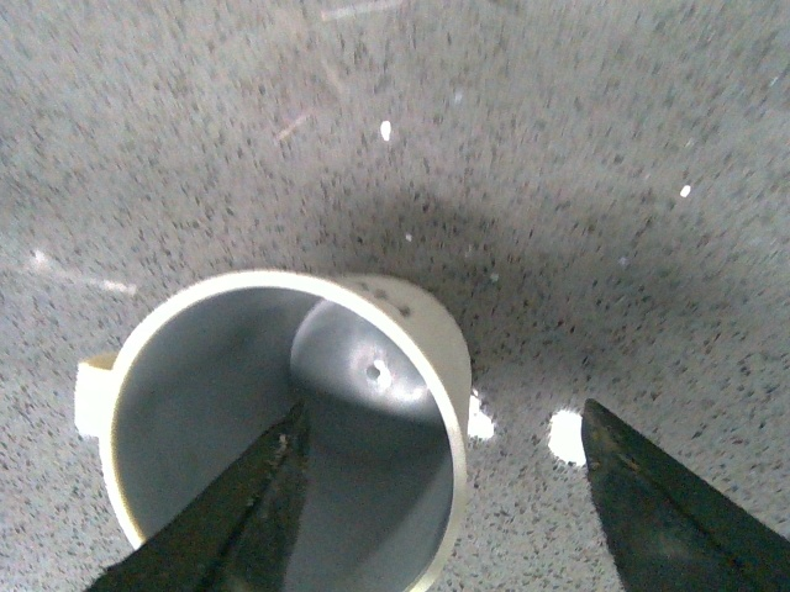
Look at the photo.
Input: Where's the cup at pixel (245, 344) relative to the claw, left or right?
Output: Left, as far as I can tell.
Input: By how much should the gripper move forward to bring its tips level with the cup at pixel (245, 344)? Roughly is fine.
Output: About 5 cm.
